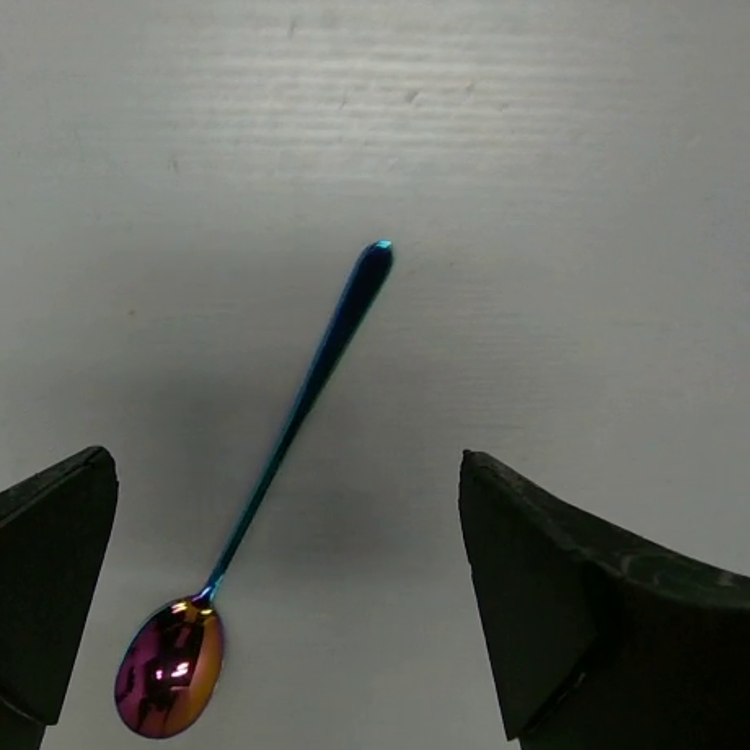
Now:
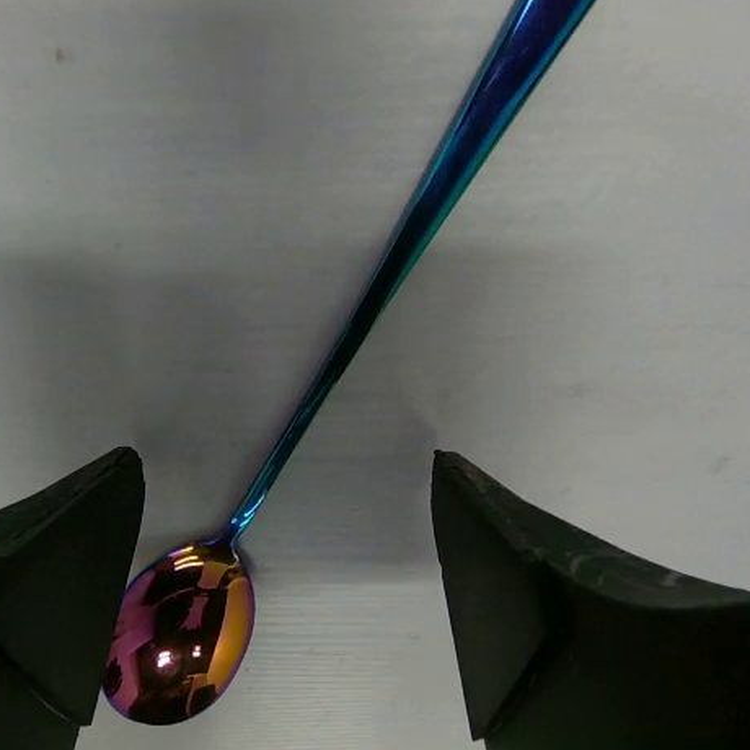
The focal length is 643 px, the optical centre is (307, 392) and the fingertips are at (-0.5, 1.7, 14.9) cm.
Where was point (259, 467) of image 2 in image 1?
[227, 537]
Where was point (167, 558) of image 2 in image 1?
[163, 610]
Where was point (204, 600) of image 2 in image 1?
[188, 631]
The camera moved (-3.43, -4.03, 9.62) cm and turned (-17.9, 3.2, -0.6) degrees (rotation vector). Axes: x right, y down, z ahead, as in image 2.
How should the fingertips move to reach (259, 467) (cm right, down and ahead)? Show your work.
In image 1: (227, 537)
Lens distortion: small
Without the rotation = (227, 537) rotated by (17.9, -3.2, 0.6) degrees = (192, 333)
Disparity in y = 333 − 467 = -134 px
Pixels from centre = 333 − 392 = -59 px
Depth = (focal length × move down − pixels from centre × move ahead) ÷ disparity = (643 × (-4.03) − (-59) × 9.62) ÷ (-134) = (-2591.29 − (-567.58)) ÷ (-134) = -2023.71 ÷ (-134) = 15.1 cm
Right of the camera = (x − centre x) × depth ÷ focal length = (259 − 307) × 15.1 ÷ 643 = -1.1 cm
Down from the camera = (y − centre y) × depth ÷ focal length = (467 − 392) × 15.1 ÷ 643 = 1.8 cm
Offset = (right, down, depth) − fingertips = (-1.1, 1.8, 15.1) − (-0.5, 1.7, 14.9) = (-0.6, 0.1, 0.2) cm
Between the fingers? yes
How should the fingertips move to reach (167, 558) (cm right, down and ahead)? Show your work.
In image 1: (163, 610)
Lens distortion: small
Without the rotation = (163, 610) rotated by (17.9, -3.2, 0.6) degrees = (132, 401)
Disparity in y = 401 − 558 = -157 px
Pixels from centre = 401 − 392 = 9 px
Depth = (focal length × move down − pixels from centre × move ahead) ÷ disparity = (643 × (-4.03) − 9 × 9.62) ÷ (-157) = (-2591.29 − 86.58) ÷ (-157) = -2677.87 ÷ (-157) = 17.1 cm
Right of the camera = (x − centre x) × depth ÷ focal length = (167 − 307) × 17.1 ÷ 643 = -3.7 cm
Down from the camera = (y − centre y) × depth ÷ focal length = (558 − 392) × 17.1 ÷ 643 = 4.4 cm
Offset = (right, down, depth) − fingertips = (-3.7, 4.4, 17.1) − (-0.5, 1.7, 14.9) = (-3.2, 2.7, 2.2) cm
Between the fingers? no
